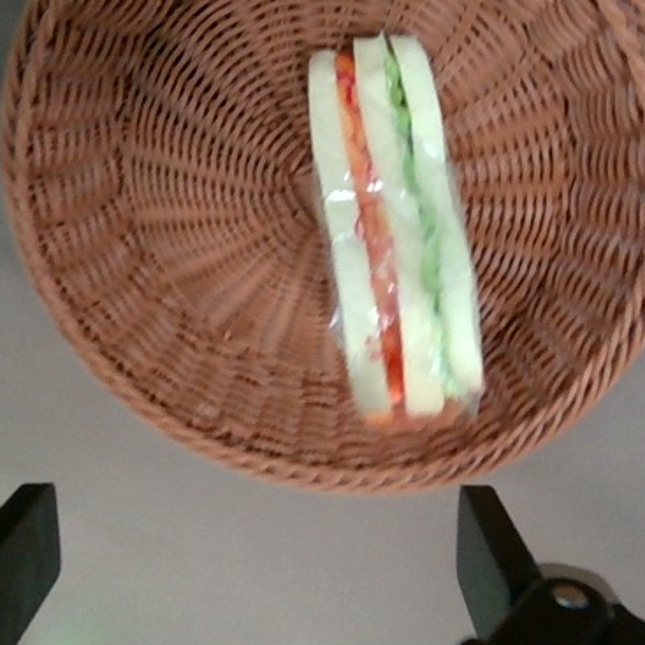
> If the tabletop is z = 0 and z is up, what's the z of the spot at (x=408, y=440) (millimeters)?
43
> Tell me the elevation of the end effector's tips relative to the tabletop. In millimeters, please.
200
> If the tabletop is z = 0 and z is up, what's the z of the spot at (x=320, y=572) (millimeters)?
0
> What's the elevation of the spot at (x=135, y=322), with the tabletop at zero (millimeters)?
32
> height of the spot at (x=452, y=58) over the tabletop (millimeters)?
16
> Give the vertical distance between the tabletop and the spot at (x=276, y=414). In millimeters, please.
33
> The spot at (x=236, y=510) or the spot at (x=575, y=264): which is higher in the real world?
spot at (x=575, y=264)
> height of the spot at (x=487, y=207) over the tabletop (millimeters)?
19
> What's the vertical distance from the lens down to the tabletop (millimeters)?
322
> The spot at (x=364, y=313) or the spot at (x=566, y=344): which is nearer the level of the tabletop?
spot at (x=566, y=344)
